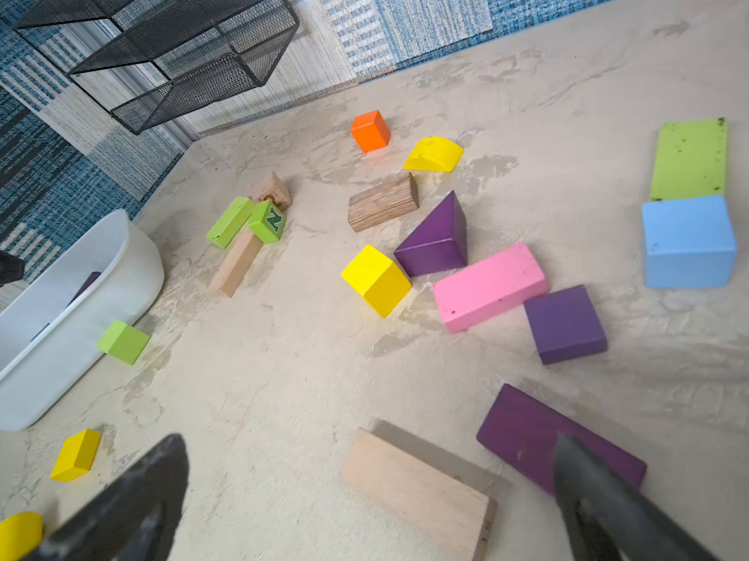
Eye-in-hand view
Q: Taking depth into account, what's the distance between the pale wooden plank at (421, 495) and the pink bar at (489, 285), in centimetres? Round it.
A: Roughly 11 centimetres.
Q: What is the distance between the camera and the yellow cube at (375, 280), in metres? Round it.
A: Roughly 0.24 metres.
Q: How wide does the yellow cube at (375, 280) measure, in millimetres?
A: Roughly 41 millimetres.
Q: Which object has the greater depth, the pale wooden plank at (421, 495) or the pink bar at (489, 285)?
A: The pink bar.
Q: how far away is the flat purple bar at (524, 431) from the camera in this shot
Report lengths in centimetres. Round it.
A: Roughly 17 centimetres.
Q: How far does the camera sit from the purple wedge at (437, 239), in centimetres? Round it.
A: Roughly 24 centimetres.
